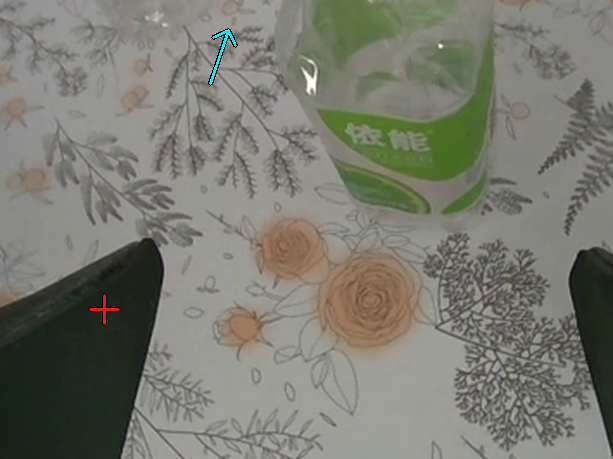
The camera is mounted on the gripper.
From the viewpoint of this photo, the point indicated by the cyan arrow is 0.346m away.
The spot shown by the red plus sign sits 0.125m from the camera.
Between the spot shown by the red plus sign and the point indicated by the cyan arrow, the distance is 0.250m.
